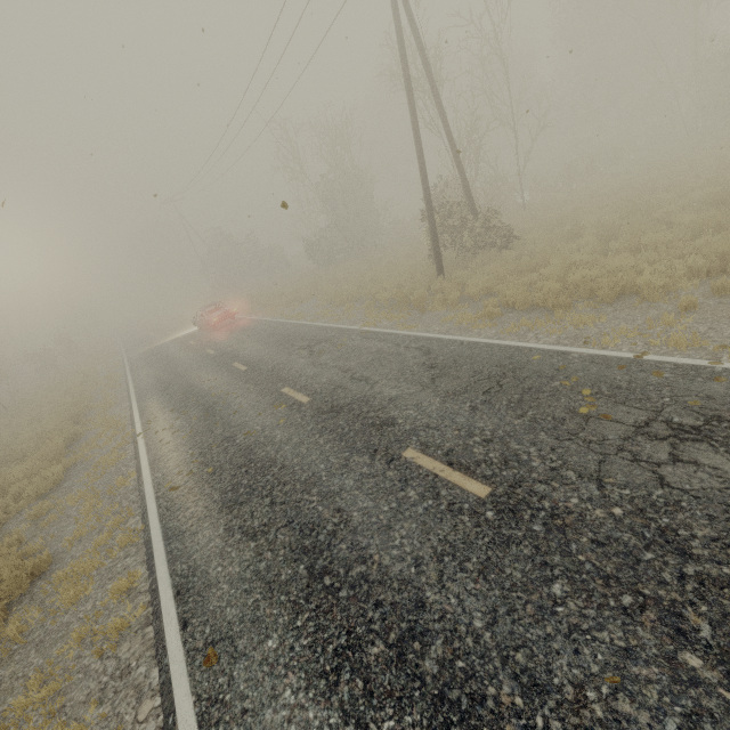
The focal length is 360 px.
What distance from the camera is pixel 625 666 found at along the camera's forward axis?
2574 mm

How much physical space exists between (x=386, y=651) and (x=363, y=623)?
1.18 ft

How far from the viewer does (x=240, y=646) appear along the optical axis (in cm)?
382

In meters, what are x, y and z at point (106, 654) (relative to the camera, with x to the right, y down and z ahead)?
(-3.24, 3.63, 4.58)

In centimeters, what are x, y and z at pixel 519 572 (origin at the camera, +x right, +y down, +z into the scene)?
(144, 193, 340)

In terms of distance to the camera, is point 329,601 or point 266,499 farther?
point 266,499

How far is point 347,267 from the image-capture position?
25531 millimetres

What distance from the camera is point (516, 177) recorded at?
31.1 metres

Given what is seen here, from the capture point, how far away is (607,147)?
2491 cm

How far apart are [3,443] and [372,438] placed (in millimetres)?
18479

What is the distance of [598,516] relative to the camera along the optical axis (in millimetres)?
3594

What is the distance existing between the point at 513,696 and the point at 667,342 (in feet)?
18.8

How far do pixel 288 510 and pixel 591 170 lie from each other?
27425 millimetres

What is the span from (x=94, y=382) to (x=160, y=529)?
20681 millimetres

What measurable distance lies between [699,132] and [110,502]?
34.0 meters

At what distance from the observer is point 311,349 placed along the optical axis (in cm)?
1188

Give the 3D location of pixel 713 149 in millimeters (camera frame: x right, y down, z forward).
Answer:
(16185, -9986, 16953)

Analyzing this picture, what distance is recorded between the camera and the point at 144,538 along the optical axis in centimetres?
635

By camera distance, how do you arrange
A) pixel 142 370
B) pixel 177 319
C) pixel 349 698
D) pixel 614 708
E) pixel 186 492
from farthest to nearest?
pixel 177 319, pixel 142 370, pixel 186 492, pixel 349 698, pixel 614 708

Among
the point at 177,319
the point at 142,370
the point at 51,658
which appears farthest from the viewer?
the point at 177,319

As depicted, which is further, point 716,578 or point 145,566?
point 145,566

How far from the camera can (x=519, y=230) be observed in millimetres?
17109

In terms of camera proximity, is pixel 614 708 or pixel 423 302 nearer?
pixel 614 708
